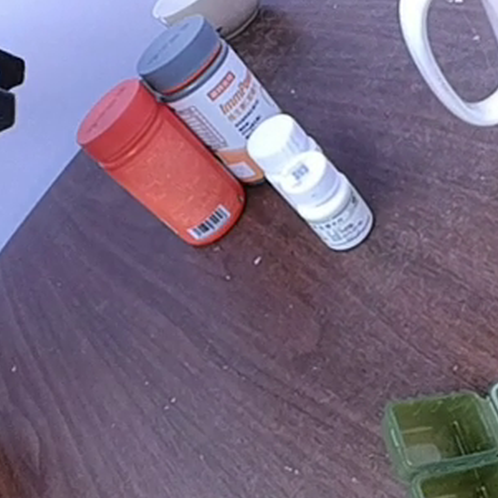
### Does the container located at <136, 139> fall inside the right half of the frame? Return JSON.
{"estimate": "no"}

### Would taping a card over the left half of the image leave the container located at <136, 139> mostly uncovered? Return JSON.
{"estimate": "no"}

